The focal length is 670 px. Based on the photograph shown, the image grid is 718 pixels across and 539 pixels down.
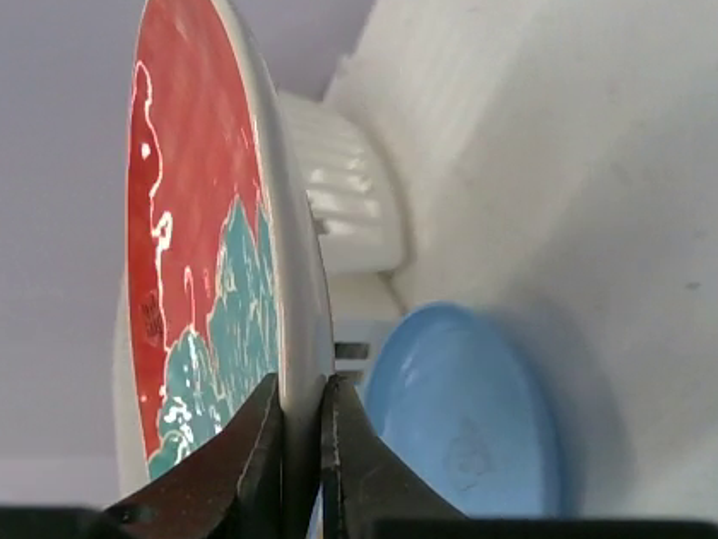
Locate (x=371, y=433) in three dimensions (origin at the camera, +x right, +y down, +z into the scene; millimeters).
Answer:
(2, 26, 103)

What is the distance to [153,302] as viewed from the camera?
25.4 centimetres

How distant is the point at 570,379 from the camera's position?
33.9 cm

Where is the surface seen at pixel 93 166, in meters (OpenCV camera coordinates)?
(-0.277, -0.106, 0.694)

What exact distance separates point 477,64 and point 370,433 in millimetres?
380

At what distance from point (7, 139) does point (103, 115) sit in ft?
0.315

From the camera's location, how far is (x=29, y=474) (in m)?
1.039

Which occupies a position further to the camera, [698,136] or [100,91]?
[100,91]

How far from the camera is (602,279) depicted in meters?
0.328

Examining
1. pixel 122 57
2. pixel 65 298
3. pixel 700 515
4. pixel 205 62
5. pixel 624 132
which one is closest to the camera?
pixel 700 515

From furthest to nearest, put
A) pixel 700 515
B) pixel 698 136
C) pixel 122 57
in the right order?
pixel 122 57
pixel 698 136
pixel 700 515

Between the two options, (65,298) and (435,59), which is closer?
(435,59)

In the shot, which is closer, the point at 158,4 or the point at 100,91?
the point at 158,4

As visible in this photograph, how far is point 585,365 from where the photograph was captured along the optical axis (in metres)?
0.332

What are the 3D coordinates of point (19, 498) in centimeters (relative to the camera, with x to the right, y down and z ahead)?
(-53.5, 36.1, 101.1)

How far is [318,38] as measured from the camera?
65.4 cm

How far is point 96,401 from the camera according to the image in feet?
3.256

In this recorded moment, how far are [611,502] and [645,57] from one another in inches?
8.14

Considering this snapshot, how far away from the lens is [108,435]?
1065 millimetres

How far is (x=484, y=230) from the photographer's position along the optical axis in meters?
0.418

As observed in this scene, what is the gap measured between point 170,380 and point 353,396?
0.472 ft

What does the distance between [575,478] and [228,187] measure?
0.775ft

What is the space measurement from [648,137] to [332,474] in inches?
10.77
